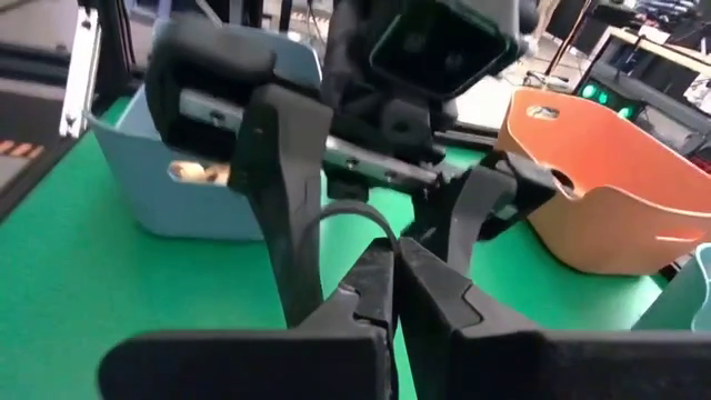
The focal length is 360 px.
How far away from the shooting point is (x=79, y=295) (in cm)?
27.1

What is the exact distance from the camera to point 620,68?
10.921 ft

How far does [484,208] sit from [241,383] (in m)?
0.142

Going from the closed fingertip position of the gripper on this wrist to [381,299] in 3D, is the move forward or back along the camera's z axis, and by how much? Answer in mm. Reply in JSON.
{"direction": "back", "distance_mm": 41}

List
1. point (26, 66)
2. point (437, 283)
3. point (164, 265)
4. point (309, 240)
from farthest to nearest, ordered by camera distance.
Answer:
point (26, 66) → point (164, 265) → point (309, 240) → point (437, 283)

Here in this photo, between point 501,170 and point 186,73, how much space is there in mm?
138

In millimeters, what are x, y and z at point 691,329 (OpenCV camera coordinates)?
(258, 101, 274)

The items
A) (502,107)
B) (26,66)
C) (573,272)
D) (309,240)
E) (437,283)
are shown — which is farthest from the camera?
(502,107)

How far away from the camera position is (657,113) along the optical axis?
3063 millimetres

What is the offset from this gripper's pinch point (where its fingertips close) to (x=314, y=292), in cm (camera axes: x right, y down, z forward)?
(-2.3, 1.2, 0.7)

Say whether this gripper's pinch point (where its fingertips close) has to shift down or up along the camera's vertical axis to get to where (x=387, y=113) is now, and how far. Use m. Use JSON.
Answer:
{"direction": "up", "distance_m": 0.056}

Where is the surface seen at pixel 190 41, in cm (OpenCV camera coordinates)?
(-5.6, -5.3, 12.2)

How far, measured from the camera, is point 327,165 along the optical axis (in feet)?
0.552

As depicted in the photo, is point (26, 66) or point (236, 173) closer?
point (236, 173)

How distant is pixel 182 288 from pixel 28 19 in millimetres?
570

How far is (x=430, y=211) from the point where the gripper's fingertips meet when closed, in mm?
71

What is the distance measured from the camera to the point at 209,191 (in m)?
0.287

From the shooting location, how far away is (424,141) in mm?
169

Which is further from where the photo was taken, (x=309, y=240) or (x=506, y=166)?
(x=506, y=166)

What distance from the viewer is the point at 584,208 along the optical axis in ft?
1.261

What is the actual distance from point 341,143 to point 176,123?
0.225 feet

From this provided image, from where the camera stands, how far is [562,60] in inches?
156.61

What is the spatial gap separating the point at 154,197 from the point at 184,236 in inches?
2.14

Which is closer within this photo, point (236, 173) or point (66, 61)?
point (236, 173)

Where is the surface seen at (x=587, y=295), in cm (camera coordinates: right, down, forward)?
(26.1, 10.9, 40.1)

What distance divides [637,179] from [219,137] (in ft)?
1.877

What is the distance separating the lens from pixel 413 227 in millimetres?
183
